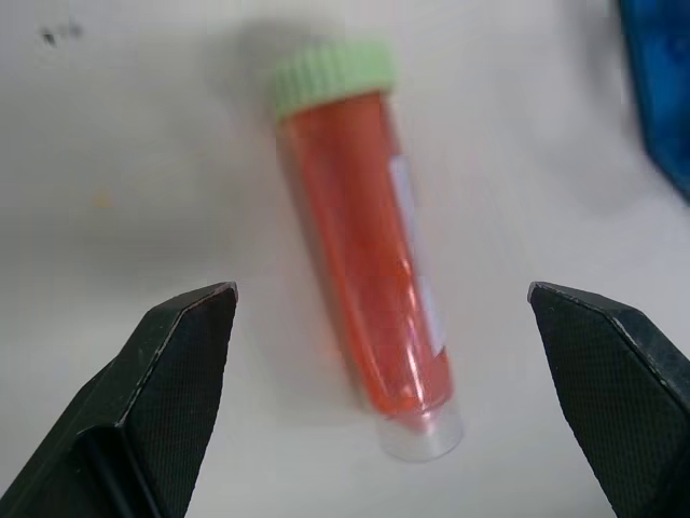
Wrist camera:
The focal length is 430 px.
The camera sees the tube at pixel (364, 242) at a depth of 126mm.
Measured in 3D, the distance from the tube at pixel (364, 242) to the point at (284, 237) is 25mm.
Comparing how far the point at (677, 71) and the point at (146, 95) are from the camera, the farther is the point at (677, 71).
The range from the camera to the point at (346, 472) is 151mm.
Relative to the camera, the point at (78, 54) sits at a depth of 111mm.
